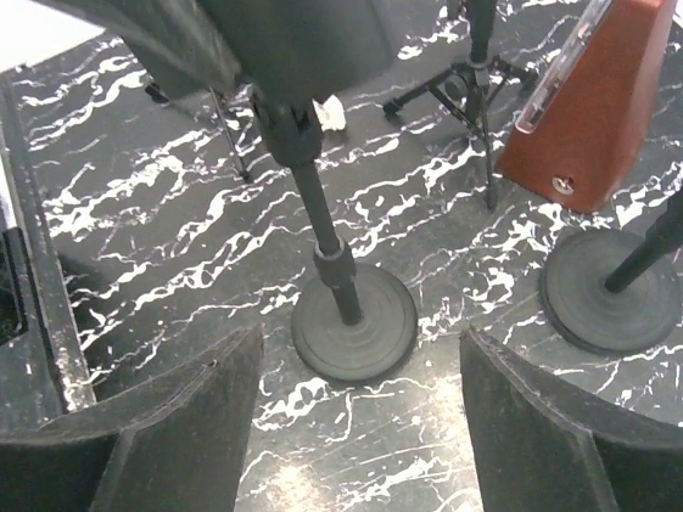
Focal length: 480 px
- Along the approach axis only, how far from the fingertips to the brown wedge-shaped case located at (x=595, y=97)? Give it in metres. Use a full sentence.
- To be level with the brown wedge-shaped case, the gripper must still advance 0.24 metres.
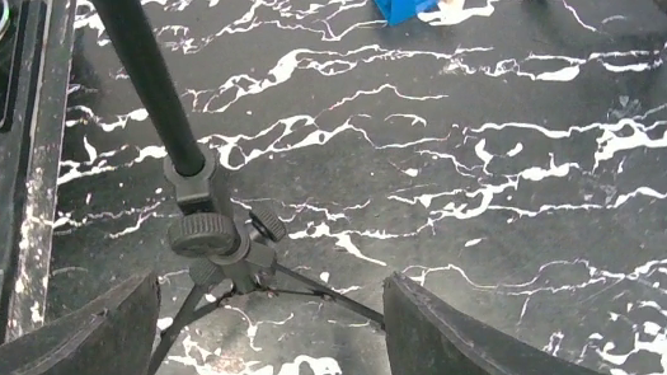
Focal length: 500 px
- Along the approach axis only, how far from the fingertips to the tripod stand located at (x=210, y=233)? Give it in metres. Use a full sentence.
- To be level with the tripod stand located at (x=210, y=233), the gripper must still advance 0.03 metres.
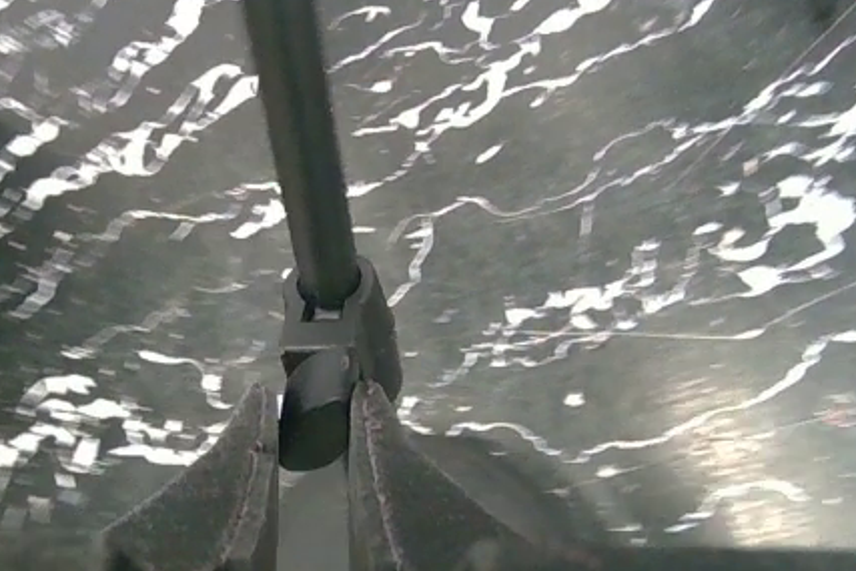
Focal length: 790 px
- Along the approach axis only, how far from the fingertips to the thin rod located at (x=287, y=51)? Give it in metres. Use a full sentence.
- To be level with the thin rod located at (x=287, y=51), the gripper must still advance 0.02 metres.
